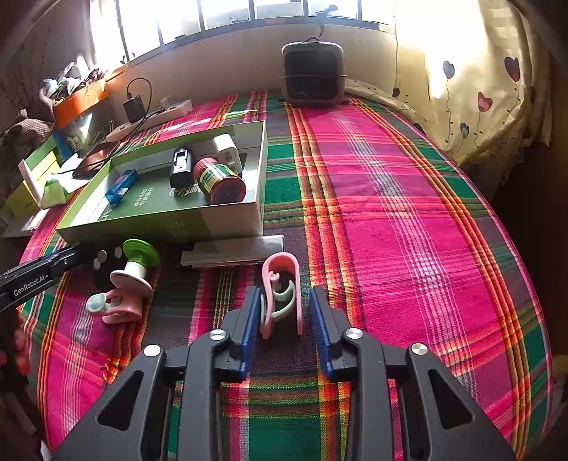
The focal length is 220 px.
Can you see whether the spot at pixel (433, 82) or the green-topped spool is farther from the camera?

It's the spot at pixel (433, 82).

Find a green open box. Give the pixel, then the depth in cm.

(167, 222), 14.3 centimetres

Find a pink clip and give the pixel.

(114, 305)

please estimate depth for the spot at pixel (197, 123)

About 35.4 centimetres.

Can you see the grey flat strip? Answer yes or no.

yes

